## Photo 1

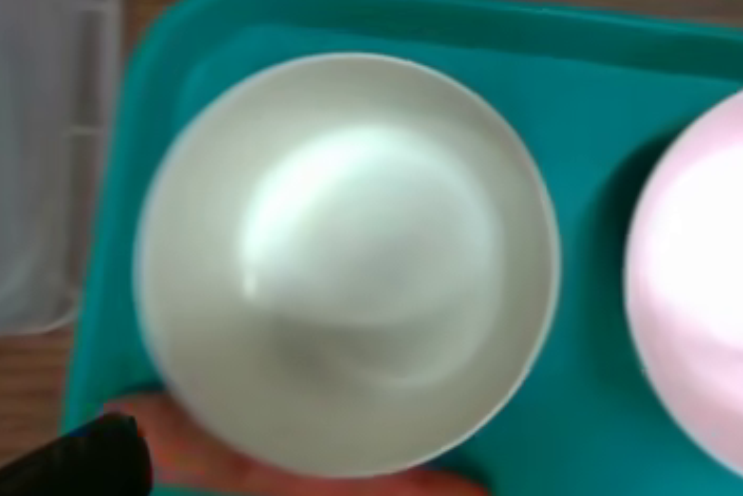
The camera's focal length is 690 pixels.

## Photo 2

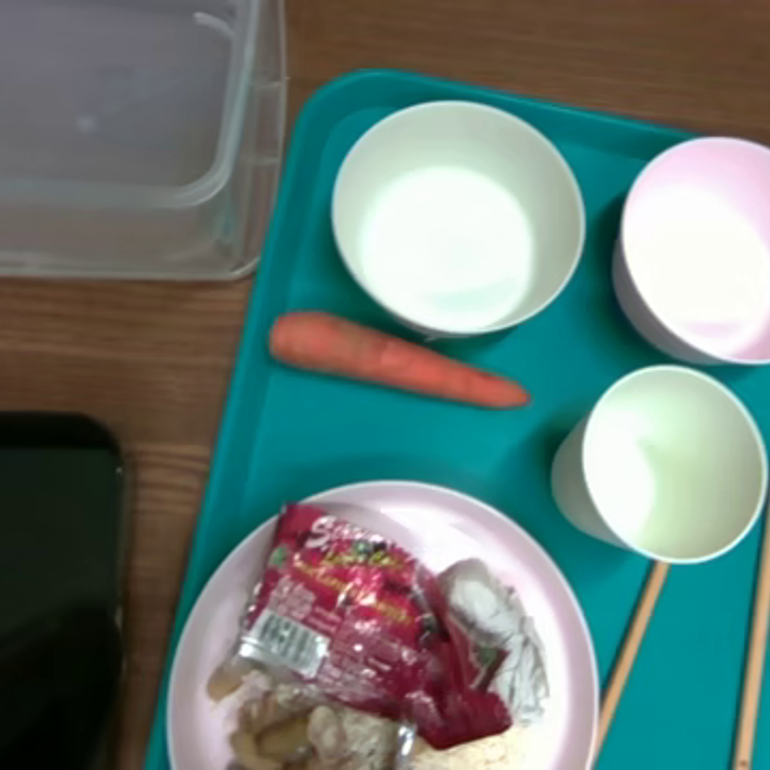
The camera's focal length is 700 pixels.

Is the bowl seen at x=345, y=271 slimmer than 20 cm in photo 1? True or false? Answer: True.
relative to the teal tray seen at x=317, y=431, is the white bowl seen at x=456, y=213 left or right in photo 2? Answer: Right.
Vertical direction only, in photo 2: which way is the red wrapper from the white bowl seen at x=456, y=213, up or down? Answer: Down.
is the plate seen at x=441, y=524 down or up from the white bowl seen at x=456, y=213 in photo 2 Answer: Down.
